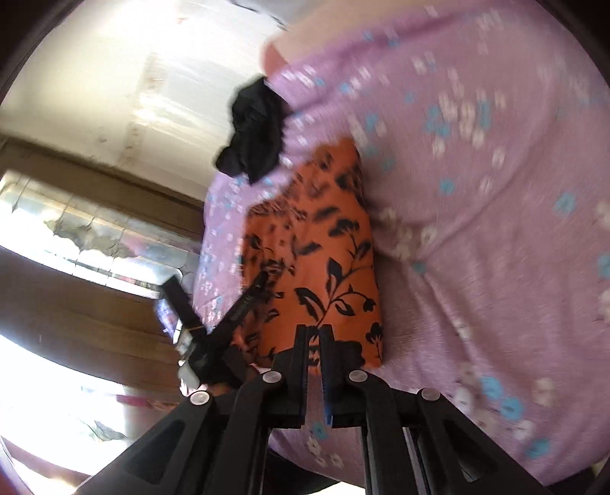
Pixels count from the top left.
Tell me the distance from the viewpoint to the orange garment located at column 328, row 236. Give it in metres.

The orange garment located at column 328, row 236 sits about 0.22 m away.

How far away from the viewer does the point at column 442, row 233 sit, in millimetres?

185 mm or so.

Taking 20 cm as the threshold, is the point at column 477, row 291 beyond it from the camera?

No

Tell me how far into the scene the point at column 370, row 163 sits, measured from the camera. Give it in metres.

It's 0.28 m away.

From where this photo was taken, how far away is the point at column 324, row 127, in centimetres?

It's 40 cm away.

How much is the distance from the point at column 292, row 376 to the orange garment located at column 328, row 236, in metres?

They're about 0.16 m apart.

